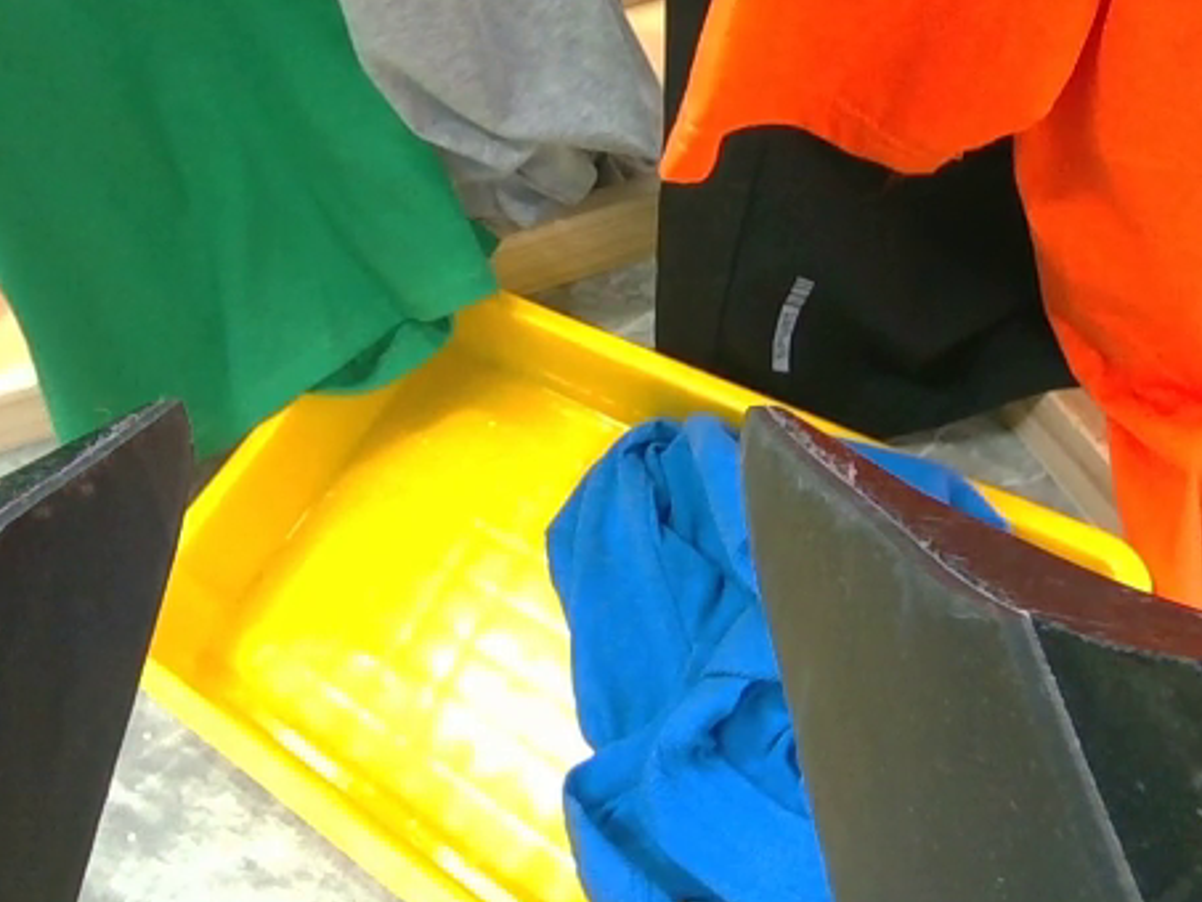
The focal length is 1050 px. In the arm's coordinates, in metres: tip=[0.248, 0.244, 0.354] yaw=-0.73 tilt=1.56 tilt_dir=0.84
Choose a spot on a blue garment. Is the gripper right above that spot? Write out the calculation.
Blue garment: pixel (691, 810)
Spot straight below the gripper: (701, 861)
Gap right in the image ≈ -0.002 m
Gap up in the image ≈ 0.017 m
Image right, in the arm's axes = (cos(yaw), sin(yaw)) = (cos(-0.73), sin(-0.73)) = (0.745, -0.667)
Image up, in the arm's axes = (-sin(yaw), cos(yaw)) = (0.667, 0.745)
Move = gap right × image right + gap up × image up = -0.002 × (0.745, -0.667) + 0.017 × (0.667, 0.745) = (0.010, 0.014) m
Goal = tip + move = (0.248, 0.244) + (0.010, 0.014) = (0.258, 0.258) m
Length of the move = √(0.010² + 0.014²) = 0.017 m
Lined up (within 0.02 m)? 0.017 < 0.02, so yes
